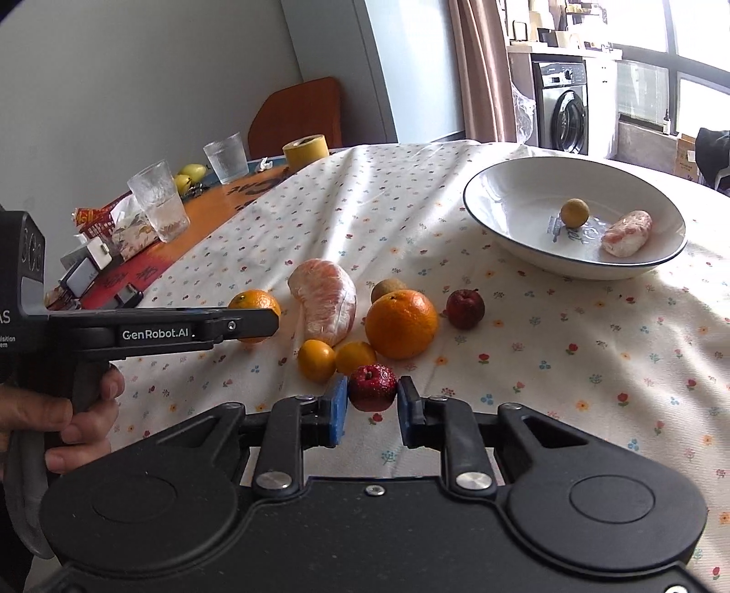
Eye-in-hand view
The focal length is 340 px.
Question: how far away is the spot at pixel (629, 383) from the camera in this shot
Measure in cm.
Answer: Approximately 15.0 cm.

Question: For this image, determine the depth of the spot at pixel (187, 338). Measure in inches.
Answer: Approximately 5.8 in.

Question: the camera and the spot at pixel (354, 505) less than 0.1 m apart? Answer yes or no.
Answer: Yes.

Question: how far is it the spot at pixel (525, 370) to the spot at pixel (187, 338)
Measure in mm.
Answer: Approximately 183 mm.

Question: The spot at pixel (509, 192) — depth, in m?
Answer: Approximately 0.309 m.

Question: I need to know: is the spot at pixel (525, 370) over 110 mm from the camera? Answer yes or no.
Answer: Yes.

